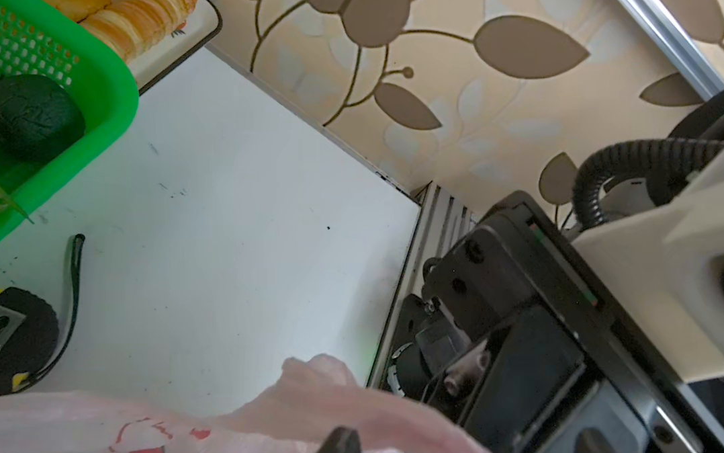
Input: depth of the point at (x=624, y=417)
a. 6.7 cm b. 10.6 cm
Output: b
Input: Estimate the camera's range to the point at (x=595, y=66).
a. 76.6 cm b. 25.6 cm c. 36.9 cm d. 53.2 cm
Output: d
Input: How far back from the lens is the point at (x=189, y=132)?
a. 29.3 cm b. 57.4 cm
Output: b
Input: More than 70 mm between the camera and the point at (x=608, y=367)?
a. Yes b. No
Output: a
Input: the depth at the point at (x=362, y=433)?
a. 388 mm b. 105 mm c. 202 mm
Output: b
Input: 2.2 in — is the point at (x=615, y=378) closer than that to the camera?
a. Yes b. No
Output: b
